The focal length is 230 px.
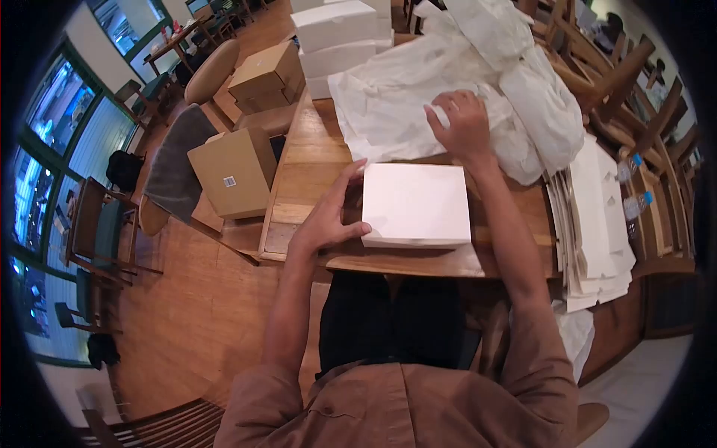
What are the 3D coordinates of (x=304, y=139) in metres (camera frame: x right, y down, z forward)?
(-0.122, -0.182, 0.476)

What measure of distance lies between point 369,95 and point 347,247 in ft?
1.019

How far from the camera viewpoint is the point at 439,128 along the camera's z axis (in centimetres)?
34.3

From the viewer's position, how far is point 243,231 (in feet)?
2.520

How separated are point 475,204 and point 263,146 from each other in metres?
0.561

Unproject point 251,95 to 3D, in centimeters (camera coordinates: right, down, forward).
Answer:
(-48.1, -56.3, 83.3)

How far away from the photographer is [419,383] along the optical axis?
28.0 cm

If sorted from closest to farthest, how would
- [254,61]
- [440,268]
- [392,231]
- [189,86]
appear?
[392,231] < [440,268] < [189,86] < [254,61]

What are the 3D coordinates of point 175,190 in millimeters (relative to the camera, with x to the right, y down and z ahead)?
(-594, -100, 563)

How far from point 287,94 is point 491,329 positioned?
1139 millimetres

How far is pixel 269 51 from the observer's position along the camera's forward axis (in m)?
0.749

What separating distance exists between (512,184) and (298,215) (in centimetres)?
44.6

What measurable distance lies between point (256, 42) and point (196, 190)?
2267 mm

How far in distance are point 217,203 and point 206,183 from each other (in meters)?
0.082

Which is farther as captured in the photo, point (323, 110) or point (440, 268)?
point (323, 110)

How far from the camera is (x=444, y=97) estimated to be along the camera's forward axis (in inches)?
12.61

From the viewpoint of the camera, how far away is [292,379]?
307 millimetres

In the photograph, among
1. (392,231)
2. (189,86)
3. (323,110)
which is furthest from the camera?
(189,86)

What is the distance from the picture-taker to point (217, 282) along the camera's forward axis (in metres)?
1.185

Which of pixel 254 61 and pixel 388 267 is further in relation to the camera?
pixel 254 61

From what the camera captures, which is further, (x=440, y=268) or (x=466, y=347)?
(x=466, y=347)

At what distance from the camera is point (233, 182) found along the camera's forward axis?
62.3cm

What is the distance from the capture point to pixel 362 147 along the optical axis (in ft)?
1.313
